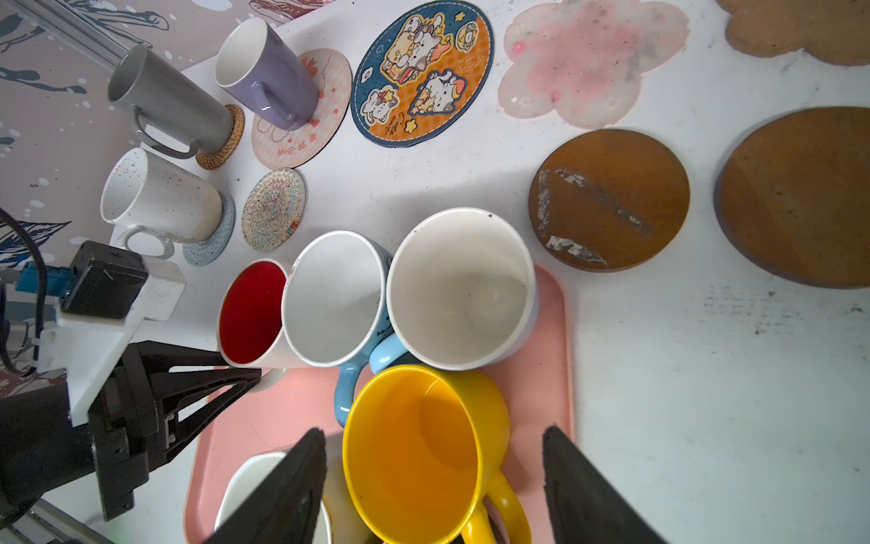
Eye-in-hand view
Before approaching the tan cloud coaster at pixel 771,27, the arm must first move 247 mm to the right and 136 mm up.
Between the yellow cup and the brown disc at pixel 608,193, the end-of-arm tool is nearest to the yellow cup.
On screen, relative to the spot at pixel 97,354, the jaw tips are lower.
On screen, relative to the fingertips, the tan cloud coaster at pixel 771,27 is higher.
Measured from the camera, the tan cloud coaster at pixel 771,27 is 223 mm away.
